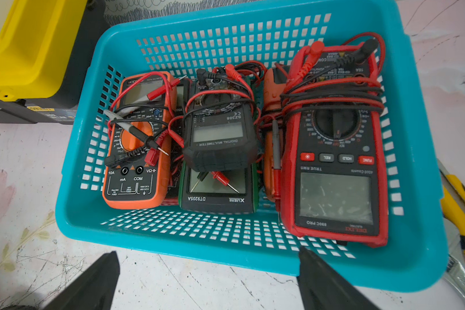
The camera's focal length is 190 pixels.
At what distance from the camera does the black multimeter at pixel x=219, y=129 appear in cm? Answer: about 17.9 cm
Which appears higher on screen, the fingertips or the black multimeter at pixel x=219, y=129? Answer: the black multimeter at pixel x=219, y=129
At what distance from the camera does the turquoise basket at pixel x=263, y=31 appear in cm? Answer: about 24.3 cm
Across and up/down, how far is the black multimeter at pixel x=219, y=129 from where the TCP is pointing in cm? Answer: right by 1.2 cm; up by 2.7 cm
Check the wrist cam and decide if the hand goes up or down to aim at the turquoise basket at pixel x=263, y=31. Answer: up
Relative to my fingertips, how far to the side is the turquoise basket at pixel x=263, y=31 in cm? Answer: right by 7.2 cm
